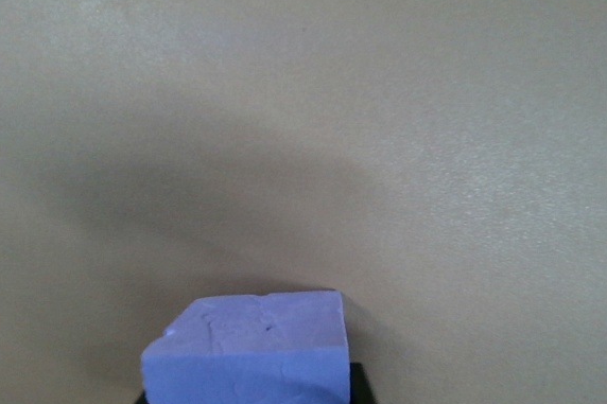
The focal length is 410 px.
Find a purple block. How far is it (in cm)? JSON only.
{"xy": [246, 375], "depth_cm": 11.4}
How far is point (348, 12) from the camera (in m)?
0.15
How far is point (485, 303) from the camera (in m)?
0.16
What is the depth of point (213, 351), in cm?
11.5
